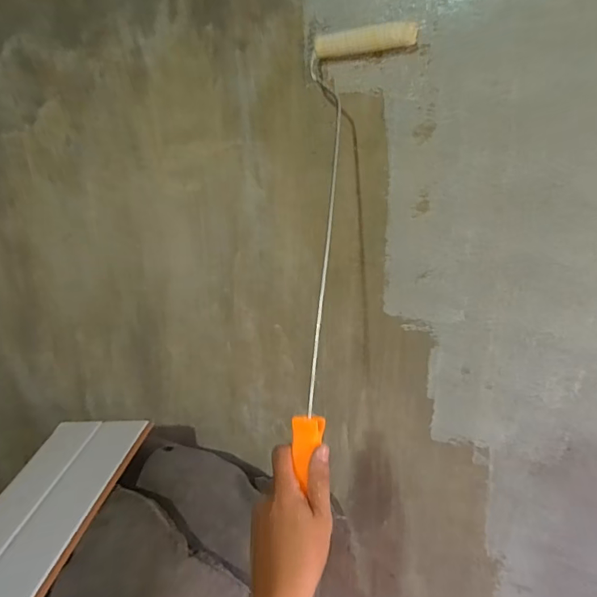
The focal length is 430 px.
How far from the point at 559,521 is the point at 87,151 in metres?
0.927

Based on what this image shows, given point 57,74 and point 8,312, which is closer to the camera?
point 57,74

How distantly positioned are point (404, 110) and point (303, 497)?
0.447 metres

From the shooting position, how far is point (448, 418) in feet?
2.008

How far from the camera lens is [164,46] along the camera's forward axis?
62.7 centimetres

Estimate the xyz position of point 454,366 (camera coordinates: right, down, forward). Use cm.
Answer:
(21.2, 9.3, 58.6)

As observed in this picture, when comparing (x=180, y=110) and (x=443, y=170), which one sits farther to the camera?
(x=180, y=110)

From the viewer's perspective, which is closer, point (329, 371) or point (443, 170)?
point (443, 170)

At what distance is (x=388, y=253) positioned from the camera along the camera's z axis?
0.578 meters

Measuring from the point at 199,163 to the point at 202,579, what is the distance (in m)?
0.563

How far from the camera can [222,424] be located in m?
0.797

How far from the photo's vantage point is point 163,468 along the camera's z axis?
2.229 ft

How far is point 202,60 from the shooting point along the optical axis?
0.609 metres

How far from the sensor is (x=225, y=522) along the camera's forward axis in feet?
2.031

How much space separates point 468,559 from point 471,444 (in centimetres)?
20.7

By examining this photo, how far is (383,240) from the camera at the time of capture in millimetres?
575

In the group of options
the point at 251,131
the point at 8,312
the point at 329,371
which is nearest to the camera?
the point at 251,131

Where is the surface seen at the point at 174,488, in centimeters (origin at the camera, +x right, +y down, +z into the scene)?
(-18.8, 28.8, 65.3)

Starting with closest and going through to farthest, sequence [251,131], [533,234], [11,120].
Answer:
[533,234] < [251,131] < [11,120]

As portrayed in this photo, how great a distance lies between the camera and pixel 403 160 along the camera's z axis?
0.537m

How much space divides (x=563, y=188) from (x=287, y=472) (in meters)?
0.426

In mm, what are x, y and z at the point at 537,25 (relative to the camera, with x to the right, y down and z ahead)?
(245, -281, 442)

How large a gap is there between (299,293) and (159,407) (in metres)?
0.416
